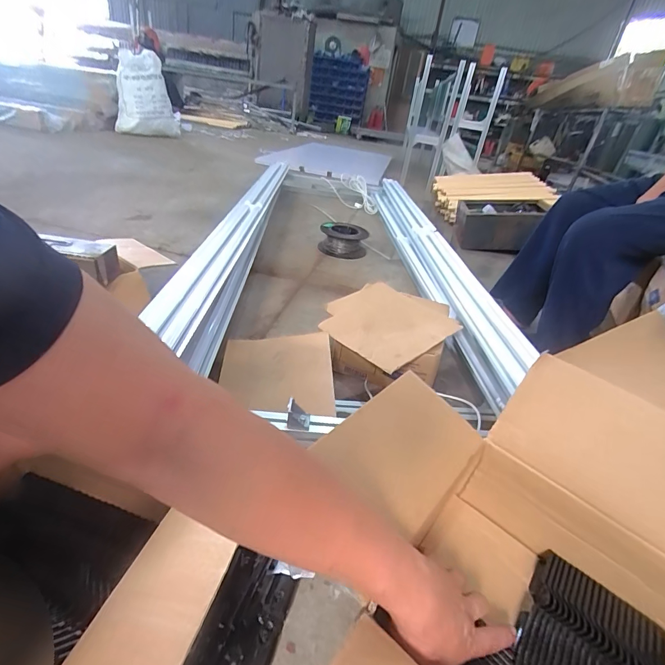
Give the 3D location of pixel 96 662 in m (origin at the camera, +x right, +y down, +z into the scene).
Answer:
(-0.228, 0.319, 0.367)

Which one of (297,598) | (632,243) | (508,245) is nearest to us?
(297,598)

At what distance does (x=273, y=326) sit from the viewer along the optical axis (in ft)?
3.862

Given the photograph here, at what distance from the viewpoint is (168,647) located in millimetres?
361

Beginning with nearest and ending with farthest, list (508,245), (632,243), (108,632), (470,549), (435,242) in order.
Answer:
(108,632) < (470,549) < (632,243) < (435,242) < (508,245)

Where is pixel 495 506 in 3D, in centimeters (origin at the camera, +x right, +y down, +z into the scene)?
(23.1, 24.7, 53.8)

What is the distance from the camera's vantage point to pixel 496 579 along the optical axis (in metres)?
0.488

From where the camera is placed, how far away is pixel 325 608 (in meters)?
0.559

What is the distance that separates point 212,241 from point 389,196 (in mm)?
1323

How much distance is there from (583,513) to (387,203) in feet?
7.697

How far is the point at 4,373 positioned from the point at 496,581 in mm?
563

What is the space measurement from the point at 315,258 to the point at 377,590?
1613 mm

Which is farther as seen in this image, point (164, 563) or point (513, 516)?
point (513, 516)

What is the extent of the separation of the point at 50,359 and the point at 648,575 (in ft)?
2.052

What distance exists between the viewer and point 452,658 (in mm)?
333

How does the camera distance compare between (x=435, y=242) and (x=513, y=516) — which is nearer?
(x=513, y=516)

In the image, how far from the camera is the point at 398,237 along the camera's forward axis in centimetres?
182.6

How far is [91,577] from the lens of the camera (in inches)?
20.85

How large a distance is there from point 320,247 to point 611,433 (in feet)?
5.133

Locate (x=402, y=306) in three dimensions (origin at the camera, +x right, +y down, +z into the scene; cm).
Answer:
(20.5, -7.6, 111.0)

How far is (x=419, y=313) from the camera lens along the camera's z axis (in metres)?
1.080

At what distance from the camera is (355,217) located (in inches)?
97.38

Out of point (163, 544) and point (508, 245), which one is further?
point (508, 245)
